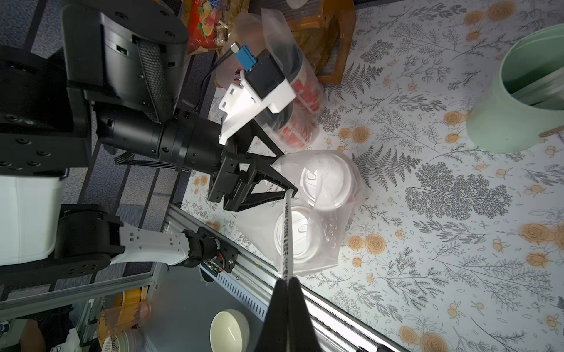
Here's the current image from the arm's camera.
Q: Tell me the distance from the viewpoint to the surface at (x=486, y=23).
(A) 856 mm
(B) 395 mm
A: B
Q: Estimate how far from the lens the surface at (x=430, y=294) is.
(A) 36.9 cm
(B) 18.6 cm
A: A
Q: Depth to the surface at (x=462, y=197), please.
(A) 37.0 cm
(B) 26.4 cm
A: A
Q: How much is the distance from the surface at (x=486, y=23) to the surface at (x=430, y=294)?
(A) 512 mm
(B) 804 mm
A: A
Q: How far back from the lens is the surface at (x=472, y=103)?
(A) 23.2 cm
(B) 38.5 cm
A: B
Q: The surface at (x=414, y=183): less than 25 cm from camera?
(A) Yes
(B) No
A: B
